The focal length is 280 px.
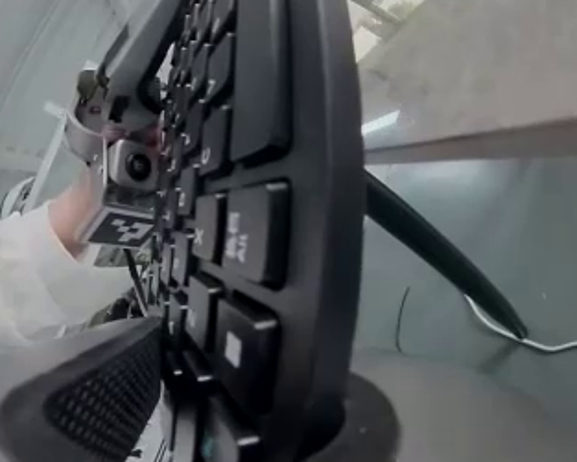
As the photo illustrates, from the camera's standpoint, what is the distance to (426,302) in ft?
3.123

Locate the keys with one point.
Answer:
(238, 227)

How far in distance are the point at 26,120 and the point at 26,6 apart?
1.188 m

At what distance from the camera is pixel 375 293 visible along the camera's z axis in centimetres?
114.2

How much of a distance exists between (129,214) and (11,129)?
273.0 centimetres

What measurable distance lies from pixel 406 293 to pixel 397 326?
0.123m

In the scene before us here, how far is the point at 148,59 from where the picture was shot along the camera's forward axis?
5.02 inches

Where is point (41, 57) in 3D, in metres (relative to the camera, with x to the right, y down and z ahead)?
(-2.000, -1.453, 1.421)

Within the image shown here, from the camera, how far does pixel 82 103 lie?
0.146m

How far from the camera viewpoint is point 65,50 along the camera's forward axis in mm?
1653

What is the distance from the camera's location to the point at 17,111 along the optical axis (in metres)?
1.463

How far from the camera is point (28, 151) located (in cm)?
185.4

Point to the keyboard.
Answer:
(279, 69)

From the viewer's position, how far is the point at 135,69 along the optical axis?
12.8cm

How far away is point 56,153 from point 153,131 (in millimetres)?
1316

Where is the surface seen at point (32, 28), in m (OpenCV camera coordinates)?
(-1.867, -1.554, 1.157)
